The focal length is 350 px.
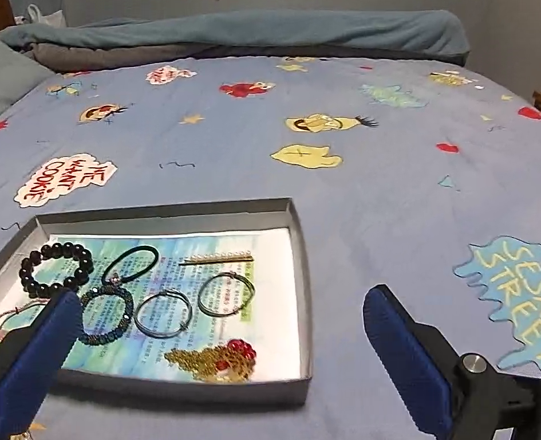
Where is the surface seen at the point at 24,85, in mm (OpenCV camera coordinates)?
(-802, -443, 896)

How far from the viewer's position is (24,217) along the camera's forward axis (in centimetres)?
38.0

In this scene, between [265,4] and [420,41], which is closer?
[420,41]

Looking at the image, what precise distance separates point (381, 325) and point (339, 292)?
179 mm

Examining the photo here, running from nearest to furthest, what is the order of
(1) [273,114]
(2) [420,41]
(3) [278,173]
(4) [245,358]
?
1. (4) [245,358]
2. (3) [278,173]
3. (1) [273,114]
4. (2) [420,41]

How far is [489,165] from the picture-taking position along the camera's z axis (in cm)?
44.9

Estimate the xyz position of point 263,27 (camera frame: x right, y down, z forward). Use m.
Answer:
(-0.006, -0.650, 1.073)

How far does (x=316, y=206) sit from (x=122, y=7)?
2.324 metres

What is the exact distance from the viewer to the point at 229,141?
21.33 inches

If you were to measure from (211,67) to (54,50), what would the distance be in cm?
66.2

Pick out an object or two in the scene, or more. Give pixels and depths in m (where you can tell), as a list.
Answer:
- shallow grey tray (298, 243)
- folded blanket (235, 37): 1.074 m
- pearl hair pin (218, 258): 0.316 m
- black bead bracelet (56, 269)

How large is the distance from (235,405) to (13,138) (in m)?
0.725

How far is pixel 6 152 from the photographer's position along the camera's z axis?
54.4 cm

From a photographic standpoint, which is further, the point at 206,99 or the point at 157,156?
the point at 206,99

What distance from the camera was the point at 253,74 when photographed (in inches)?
35.40

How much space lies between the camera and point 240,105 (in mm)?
687

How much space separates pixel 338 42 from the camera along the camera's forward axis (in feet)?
3.465

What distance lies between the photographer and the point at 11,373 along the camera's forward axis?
5.8 centimetres
